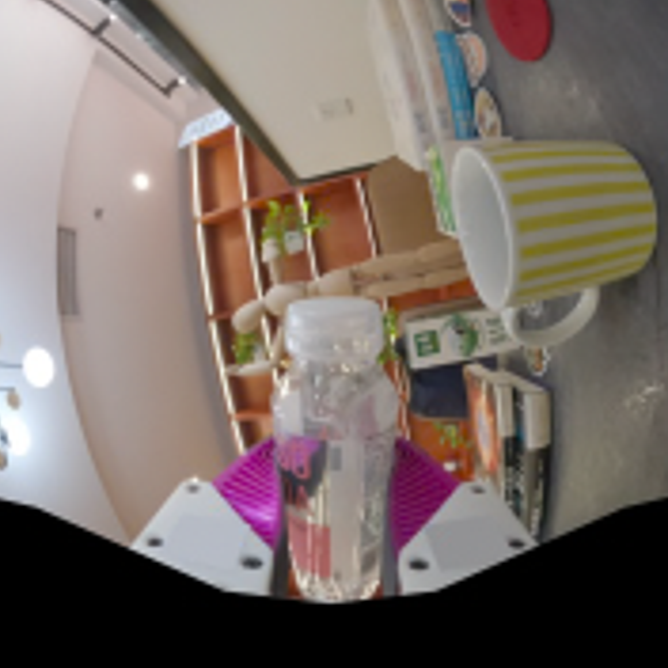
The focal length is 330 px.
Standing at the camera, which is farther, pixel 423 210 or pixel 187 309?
pixel 187 309

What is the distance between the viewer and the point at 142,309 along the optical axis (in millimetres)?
1875

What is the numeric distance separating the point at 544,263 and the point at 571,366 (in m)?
0.170

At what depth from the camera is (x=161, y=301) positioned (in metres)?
2.072

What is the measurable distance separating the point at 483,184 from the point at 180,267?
2.549 metres

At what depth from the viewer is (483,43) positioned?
182 millimetres

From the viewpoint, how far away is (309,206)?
231.5 centimetres

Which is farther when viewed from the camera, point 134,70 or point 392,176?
point 134,70

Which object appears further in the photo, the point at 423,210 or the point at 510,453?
the point at 423,210

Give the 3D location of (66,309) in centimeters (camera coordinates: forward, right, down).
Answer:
(127.2, -136.6, -8.4)

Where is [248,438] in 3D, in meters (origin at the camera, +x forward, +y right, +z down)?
(2.611, -0.704, 0.880)

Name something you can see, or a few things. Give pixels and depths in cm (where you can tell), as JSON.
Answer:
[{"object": "red disc", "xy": [518, 13]}, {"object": "yellow-green striped mug", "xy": [559, 222], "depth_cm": 10.0}, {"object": "clear glass bottle", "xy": [335, 442]}, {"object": "grey table", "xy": [666, 51]}]

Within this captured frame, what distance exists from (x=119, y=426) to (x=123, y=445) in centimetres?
11.4

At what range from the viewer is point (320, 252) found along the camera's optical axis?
2.426 meters

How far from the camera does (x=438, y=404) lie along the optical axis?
96.3cm

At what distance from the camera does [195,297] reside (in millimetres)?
2477

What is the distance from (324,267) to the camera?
7.975 feet

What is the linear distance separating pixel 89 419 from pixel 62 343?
423 mm
